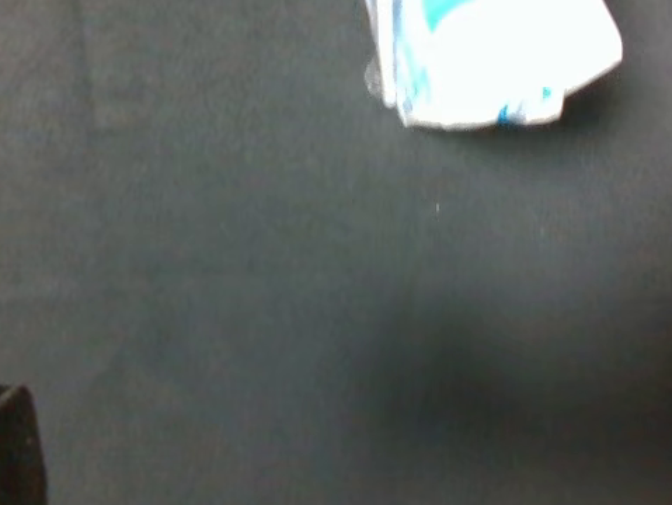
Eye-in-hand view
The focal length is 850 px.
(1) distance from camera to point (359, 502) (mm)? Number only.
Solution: 319
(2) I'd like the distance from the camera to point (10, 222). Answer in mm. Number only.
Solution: 300
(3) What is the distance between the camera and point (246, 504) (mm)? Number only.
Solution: 317
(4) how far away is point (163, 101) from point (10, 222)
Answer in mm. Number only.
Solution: 67
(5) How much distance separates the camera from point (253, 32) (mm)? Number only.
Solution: 295
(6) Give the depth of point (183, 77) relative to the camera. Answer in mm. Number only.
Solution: 296
